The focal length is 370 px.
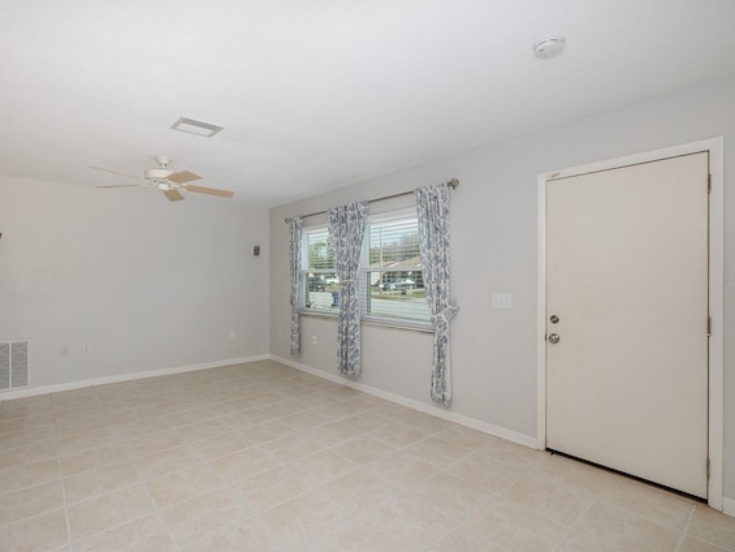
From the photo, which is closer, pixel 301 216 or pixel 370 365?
pixel 370 365

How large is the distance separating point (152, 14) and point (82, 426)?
3596mm

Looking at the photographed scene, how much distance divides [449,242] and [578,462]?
2.08 m

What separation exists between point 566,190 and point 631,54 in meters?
1.06

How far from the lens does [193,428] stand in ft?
11.3

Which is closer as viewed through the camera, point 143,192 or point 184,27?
point 184,27

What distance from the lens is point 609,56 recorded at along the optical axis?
2.08 meters

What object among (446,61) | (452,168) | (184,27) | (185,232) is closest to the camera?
(184,27)

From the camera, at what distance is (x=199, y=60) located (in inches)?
78.9

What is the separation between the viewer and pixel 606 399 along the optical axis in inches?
110

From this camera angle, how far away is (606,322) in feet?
9.17

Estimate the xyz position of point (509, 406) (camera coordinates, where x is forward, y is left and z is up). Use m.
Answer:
(3.28, -1.22, -1.13)

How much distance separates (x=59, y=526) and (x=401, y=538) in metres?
1.93

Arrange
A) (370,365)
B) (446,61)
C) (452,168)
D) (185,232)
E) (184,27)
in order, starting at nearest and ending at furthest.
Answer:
(184,27) → (446,61) → (452,168) → (370,365) → (185,232)

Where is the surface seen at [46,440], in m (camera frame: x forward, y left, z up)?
(3.13, 2.78, -1.42)

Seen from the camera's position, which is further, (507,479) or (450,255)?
(450,255)

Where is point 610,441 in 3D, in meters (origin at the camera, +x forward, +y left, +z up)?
(2.76, -1.74, -1.19)

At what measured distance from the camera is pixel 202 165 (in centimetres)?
392

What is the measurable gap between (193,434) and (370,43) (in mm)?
3369

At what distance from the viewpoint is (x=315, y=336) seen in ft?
17.9

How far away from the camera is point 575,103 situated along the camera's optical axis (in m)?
2.64

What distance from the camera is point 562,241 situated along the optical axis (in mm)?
2998

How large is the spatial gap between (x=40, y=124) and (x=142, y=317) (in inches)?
118
